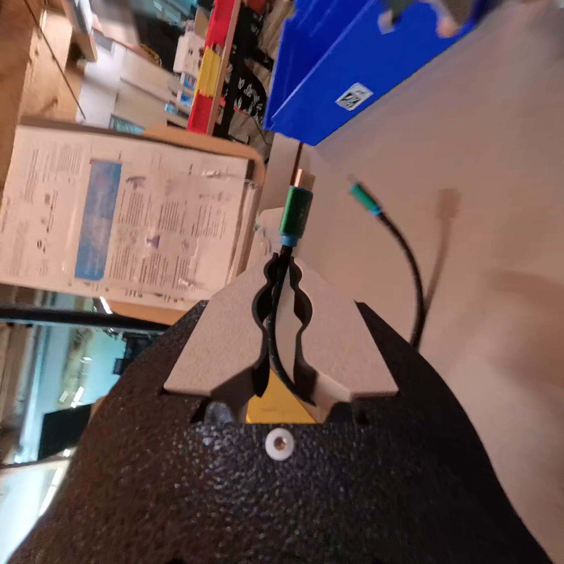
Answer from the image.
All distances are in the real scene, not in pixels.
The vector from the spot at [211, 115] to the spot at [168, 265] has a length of 62 inches.
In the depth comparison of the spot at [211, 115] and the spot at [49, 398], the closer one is the spot at [211, 115].
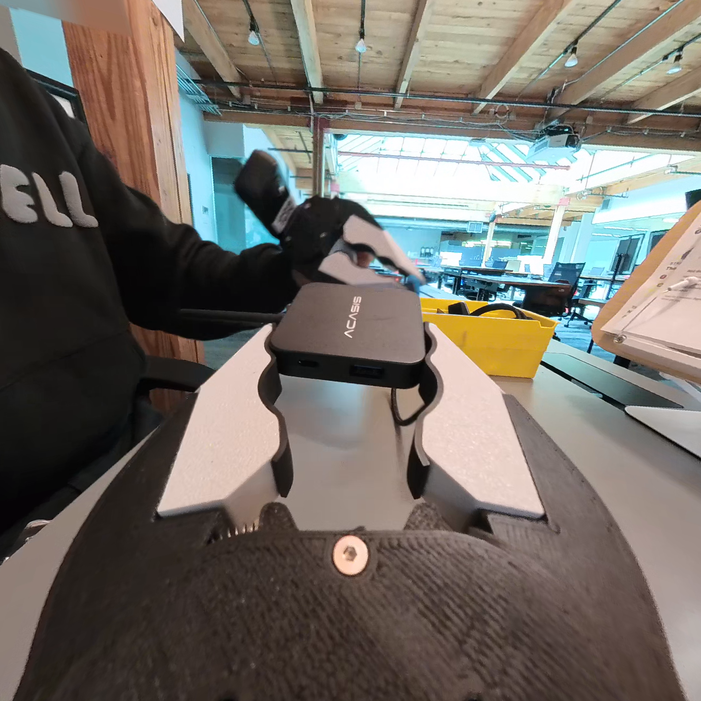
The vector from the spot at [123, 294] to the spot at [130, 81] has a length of 26 inches.
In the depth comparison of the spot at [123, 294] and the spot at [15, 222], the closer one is the spot at [15, 222].
